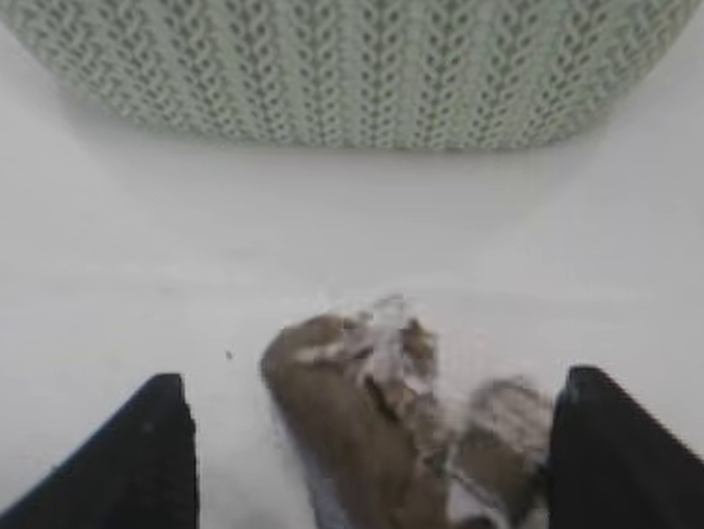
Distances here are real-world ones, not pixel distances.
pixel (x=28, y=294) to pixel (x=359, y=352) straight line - 2.6 in
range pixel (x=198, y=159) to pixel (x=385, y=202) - 1.5 in
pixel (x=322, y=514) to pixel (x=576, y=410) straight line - 2.0 in
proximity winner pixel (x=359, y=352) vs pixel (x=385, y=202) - Pixel (x=359, y=352)
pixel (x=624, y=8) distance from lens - 5.6 in
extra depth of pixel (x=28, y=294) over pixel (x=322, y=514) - 0.9 in
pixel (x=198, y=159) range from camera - 7.1 in
